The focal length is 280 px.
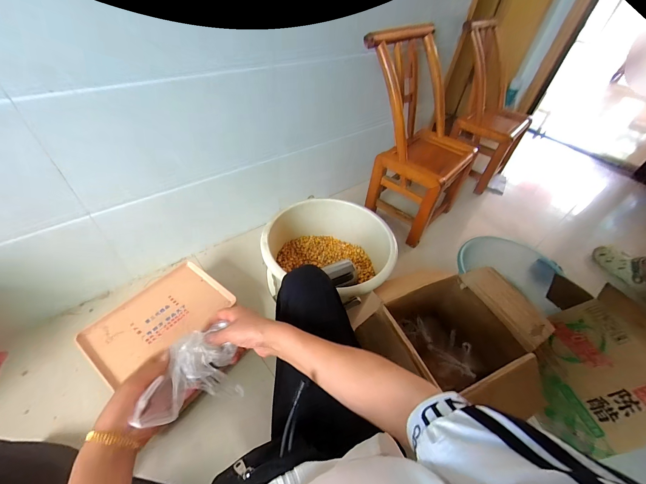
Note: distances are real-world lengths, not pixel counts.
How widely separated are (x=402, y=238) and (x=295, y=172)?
20.97 inches

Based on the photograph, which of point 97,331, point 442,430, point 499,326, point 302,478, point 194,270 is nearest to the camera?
point 442,430

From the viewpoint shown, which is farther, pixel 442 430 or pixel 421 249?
pixel 421 249

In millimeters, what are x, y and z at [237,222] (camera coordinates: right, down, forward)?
(-340, -79, 1129)

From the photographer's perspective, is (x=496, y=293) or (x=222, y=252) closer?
(x=496, y=293)

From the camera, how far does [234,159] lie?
3.169ft

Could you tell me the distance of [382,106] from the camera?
3.706 ft

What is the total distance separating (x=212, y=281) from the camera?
84.3 centimetres

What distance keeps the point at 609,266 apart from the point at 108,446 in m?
1.677

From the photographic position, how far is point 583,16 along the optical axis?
1.647m

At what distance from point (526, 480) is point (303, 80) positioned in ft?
3.600

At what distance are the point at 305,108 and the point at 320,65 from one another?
0.147 m

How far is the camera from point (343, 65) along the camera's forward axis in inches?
40.89

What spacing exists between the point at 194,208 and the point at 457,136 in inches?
49.01

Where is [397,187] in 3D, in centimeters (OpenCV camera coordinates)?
(28.6, -20.8, 108.5)

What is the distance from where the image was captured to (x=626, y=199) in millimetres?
1520

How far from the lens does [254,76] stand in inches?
34.93

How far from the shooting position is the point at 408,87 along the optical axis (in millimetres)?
1087

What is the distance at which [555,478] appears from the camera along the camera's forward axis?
187 mm

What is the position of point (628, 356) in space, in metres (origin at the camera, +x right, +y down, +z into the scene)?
(0.687, 0.257, 0.640)

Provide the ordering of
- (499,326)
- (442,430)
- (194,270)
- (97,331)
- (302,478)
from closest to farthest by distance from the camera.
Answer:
(442,430)
(302,478)
(499,326)
(97,331)
(194,270)

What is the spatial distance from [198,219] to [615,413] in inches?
47.58
